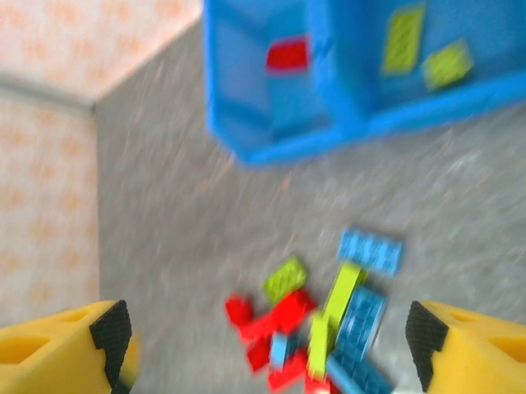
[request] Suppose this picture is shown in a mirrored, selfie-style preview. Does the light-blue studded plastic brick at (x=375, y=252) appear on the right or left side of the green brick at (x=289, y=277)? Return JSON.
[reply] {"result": "left"}
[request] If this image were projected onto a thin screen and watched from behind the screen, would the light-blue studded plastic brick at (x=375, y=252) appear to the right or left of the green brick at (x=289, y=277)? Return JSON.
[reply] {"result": "left"}
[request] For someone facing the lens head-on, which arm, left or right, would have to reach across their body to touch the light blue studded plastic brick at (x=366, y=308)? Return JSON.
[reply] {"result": "right"}
